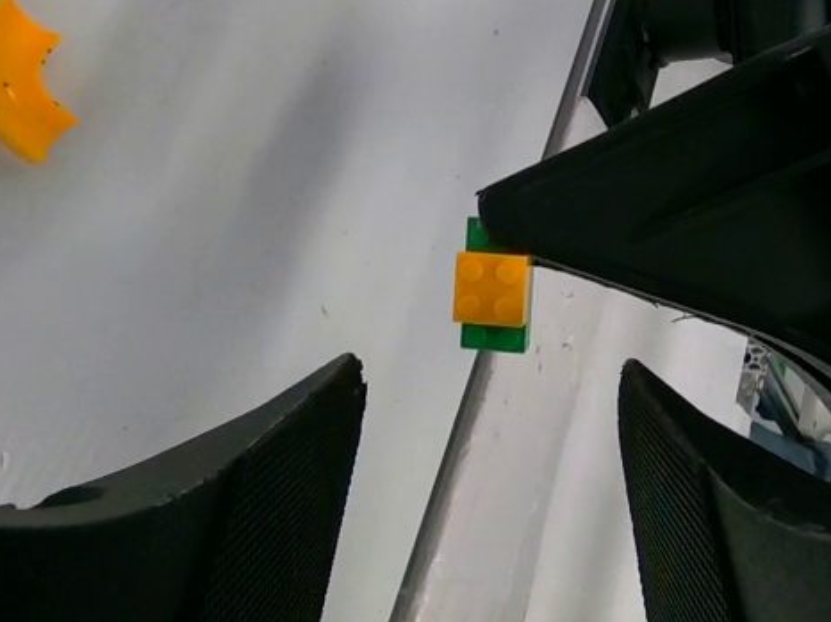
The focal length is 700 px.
Question: If I'm looking through this camera, how far away is the small orange plastic brick at column 491, row 286?
A. 16cm
B. 9cm
Answer: A. 16cm

Question: The small orange plastic brick at column 491, row 286 less wide than 4cm?
A. Yes
B. No
Answer: A. Yes

